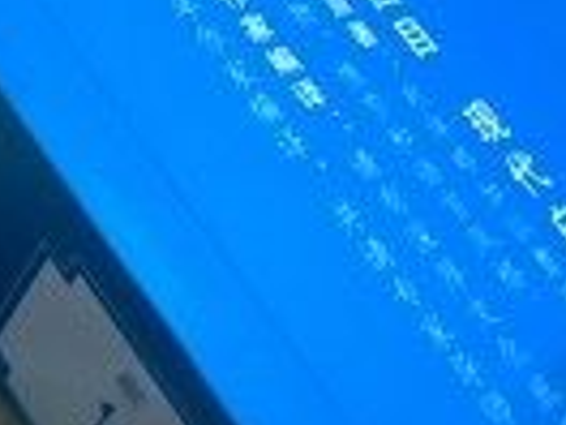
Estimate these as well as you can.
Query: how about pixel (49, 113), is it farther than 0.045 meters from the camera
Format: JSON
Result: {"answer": true}
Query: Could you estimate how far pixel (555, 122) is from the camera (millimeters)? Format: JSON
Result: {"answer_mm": 99}
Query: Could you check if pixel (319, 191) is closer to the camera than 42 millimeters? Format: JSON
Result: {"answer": false}
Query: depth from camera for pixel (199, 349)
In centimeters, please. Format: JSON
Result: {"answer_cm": 6.0}
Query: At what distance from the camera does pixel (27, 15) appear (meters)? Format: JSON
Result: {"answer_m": 0.072}
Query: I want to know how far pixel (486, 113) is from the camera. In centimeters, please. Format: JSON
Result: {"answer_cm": 9.4}
